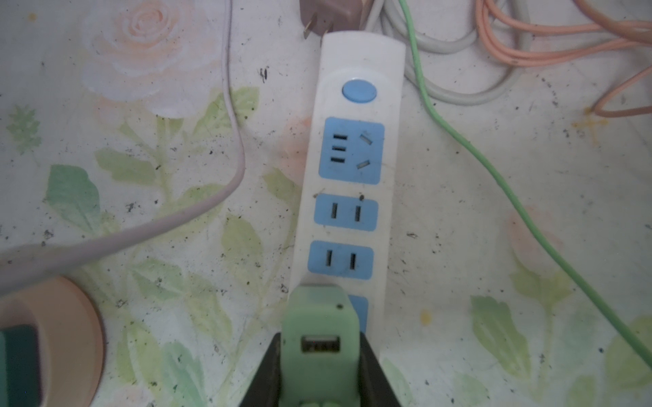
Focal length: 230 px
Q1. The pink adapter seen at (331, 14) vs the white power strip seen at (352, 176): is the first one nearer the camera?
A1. No

